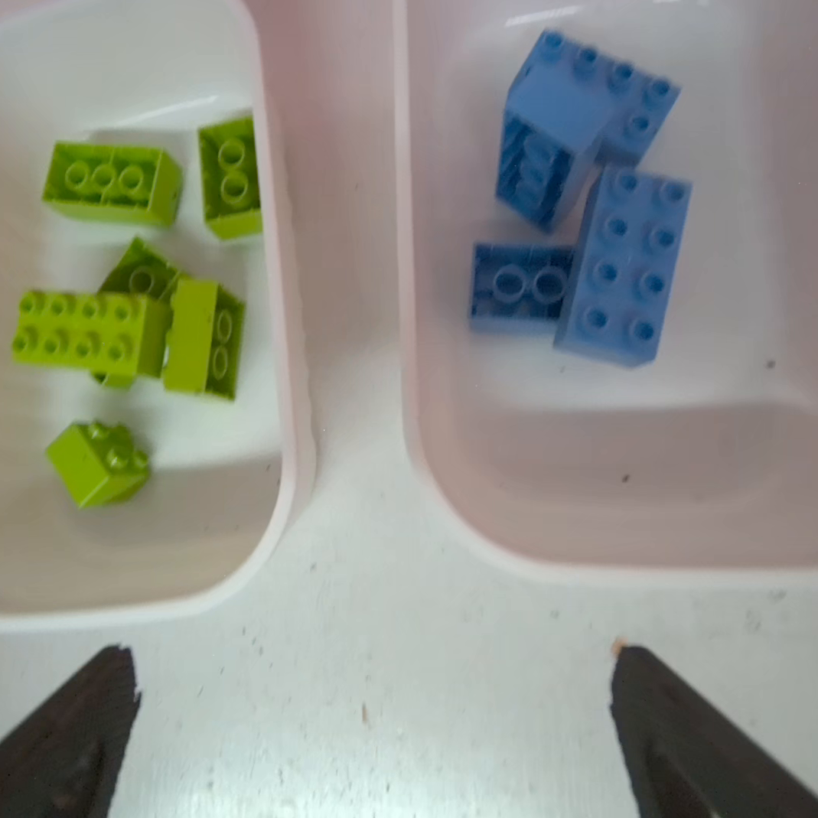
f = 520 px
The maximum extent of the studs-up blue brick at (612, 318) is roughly 6.5cm.
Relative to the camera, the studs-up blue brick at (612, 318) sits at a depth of 18.3cm.
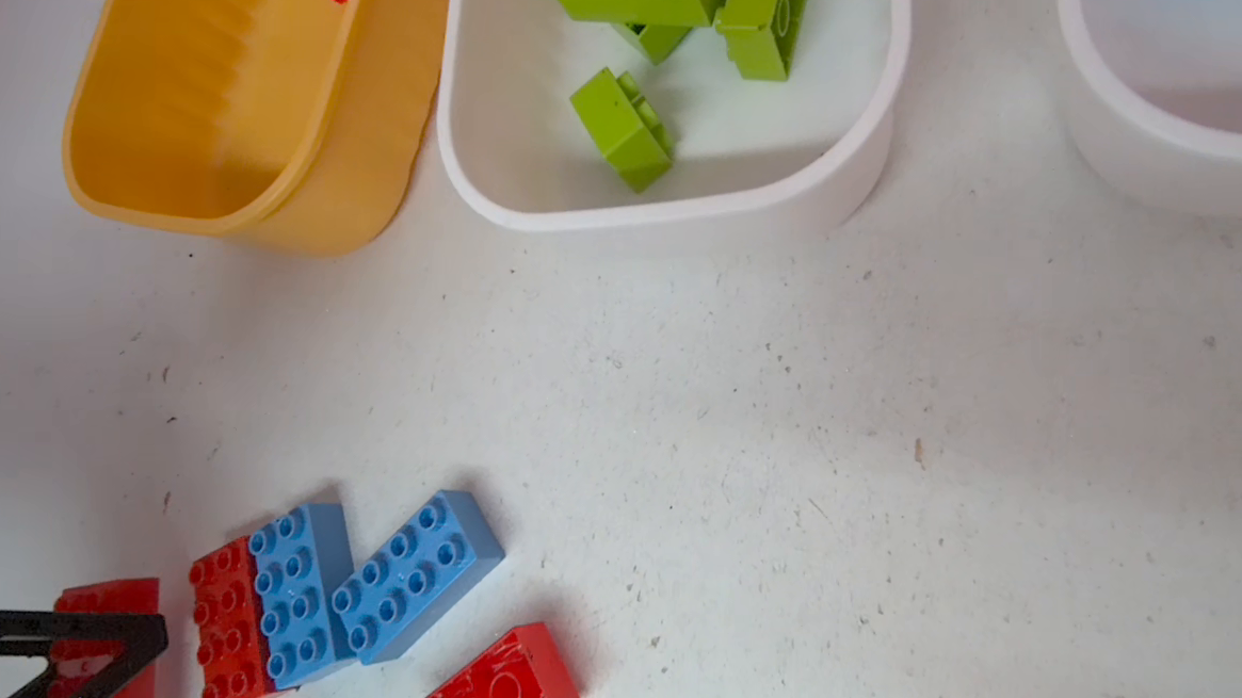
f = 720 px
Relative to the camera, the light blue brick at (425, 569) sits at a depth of 27.5cm.
